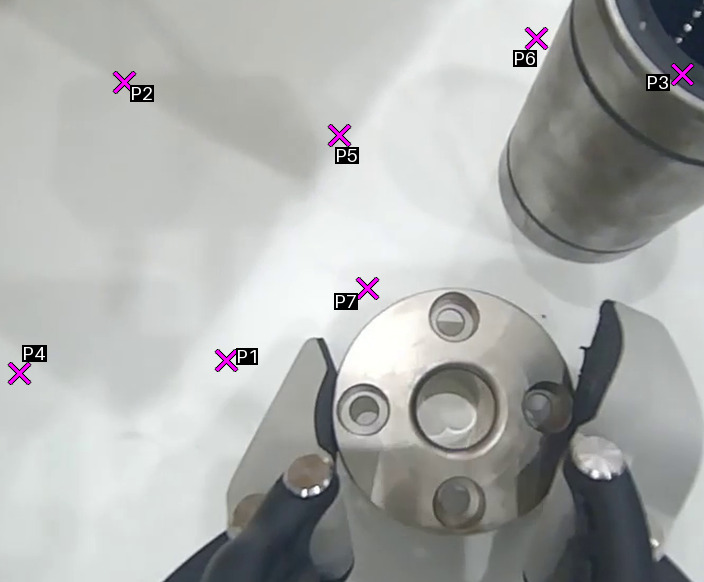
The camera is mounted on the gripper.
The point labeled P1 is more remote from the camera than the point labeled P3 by 0.06m.
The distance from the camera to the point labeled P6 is 0.16m.
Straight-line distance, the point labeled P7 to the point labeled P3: 0.09m.
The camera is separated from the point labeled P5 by 0.15m.
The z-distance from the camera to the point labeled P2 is 0.16m.
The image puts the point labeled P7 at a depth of 0.14m.
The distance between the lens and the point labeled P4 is 0.14m.
